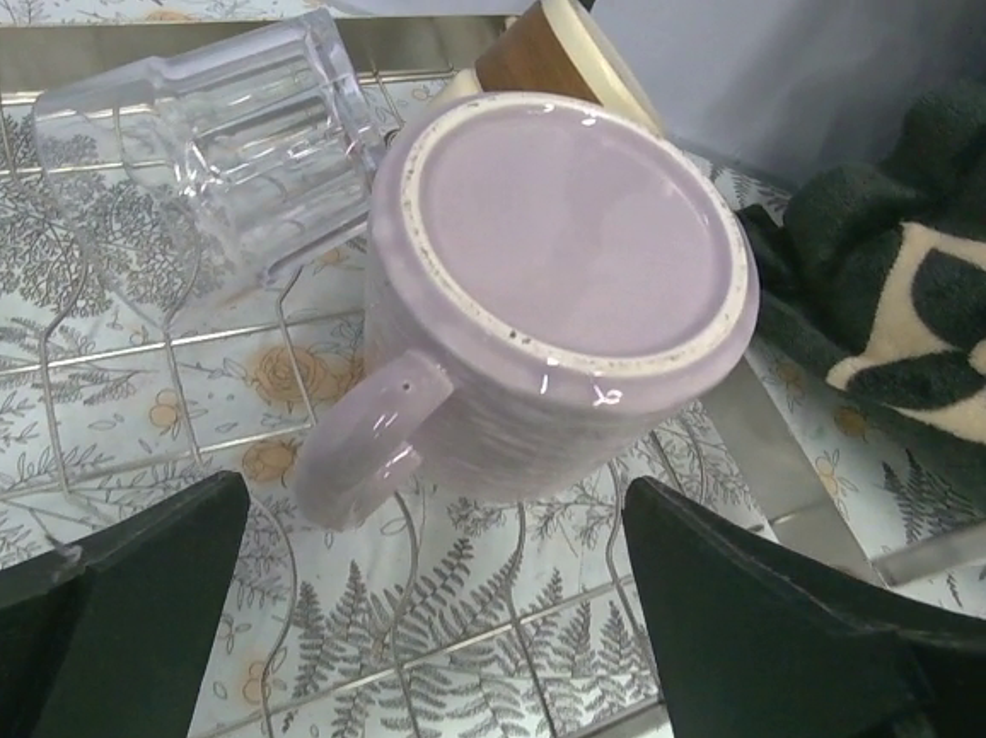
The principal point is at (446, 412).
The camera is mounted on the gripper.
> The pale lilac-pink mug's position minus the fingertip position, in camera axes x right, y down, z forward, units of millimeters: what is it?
(31, -49, 4)
